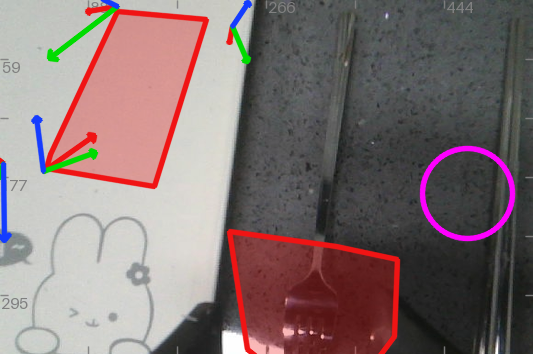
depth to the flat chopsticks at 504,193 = 0.222 m
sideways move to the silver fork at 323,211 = right by 0.012 m
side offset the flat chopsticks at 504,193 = right by 0.101 m
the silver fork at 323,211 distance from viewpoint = 0.224 m
